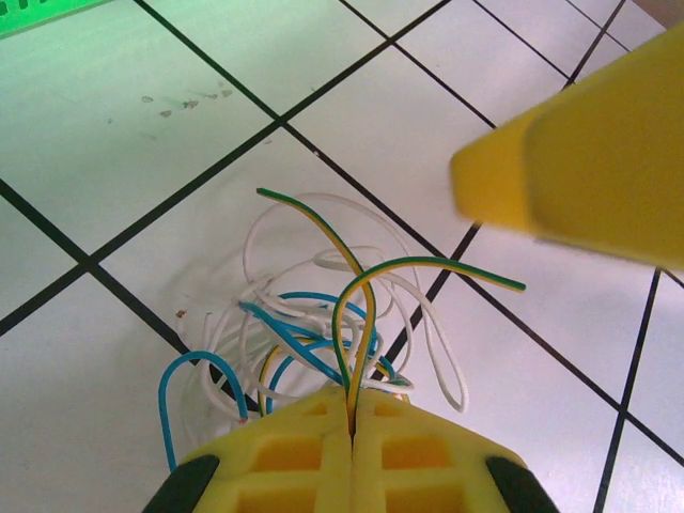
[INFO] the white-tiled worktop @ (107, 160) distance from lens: 15.5 centimeters
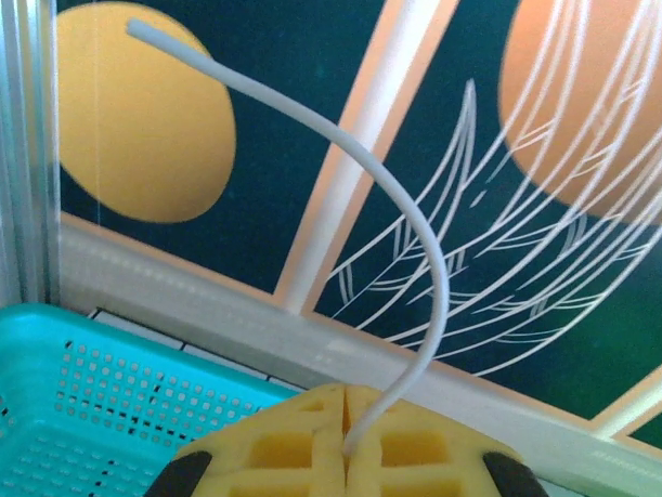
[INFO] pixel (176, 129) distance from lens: 34.0 centimeters
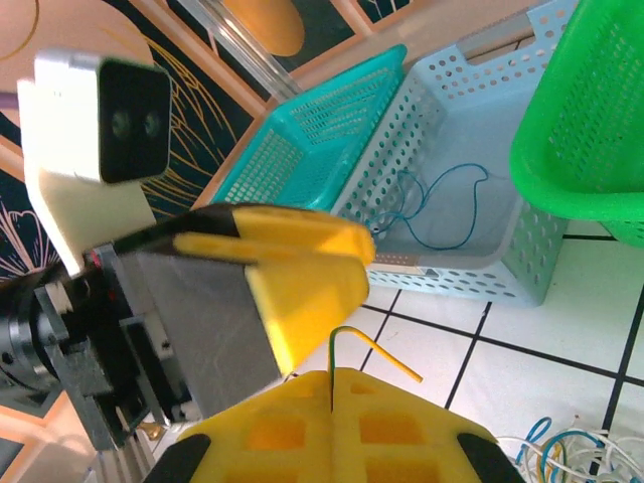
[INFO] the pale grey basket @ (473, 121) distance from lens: 47.8 centimeters
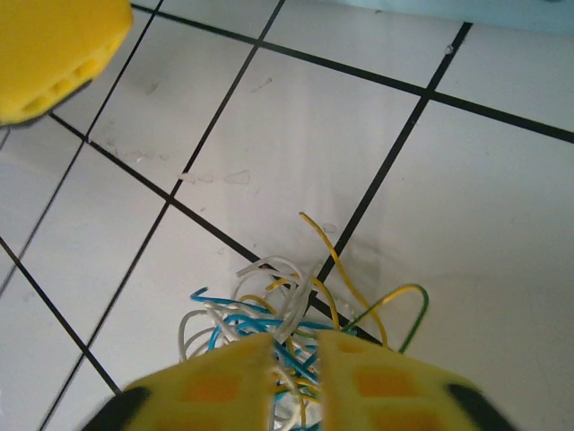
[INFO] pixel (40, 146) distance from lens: 26.8 centimeters
